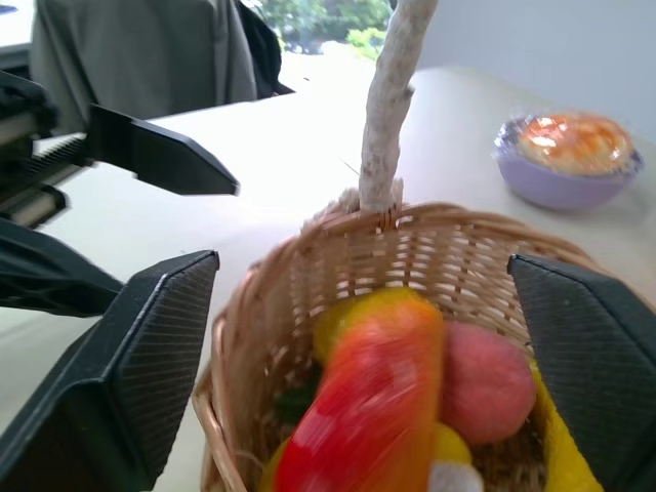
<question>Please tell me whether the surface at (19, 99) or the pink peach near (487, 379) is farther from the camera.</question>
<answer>pink peach near (487, 379)</answer>
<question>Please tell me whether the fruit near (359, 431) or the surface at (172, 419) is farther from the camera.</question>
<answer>fruit near (359, 431)</answer>
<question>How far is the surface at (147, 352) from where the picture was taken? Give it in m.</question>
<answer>0.064</answer>
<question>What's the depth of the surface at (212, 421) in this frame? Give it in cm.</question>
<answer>13.2</answer>
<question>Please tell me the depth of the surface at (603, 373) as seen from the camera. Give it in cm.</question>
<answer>6.8</answer>
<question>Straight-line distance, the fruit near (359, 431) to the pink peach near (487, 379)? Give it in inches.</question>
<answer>2.8</answer>
